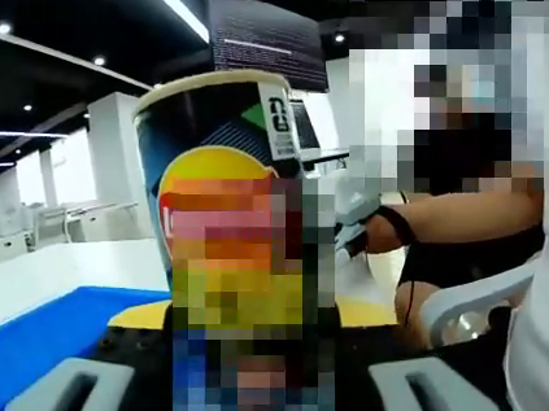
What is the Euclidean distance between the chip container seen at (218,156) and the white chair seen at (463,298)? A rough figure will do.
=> 43 centimeters
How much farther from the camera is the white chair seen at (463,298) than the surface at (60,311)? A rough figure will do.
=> 12 centimeters
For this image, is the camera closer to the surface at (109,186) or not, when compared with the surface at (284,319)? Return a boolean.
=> false
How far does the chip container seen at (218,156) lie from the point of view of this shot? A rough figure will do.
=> 9 centimeters
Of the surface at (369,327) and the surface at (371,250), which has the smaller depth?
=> the surface at (369,327)
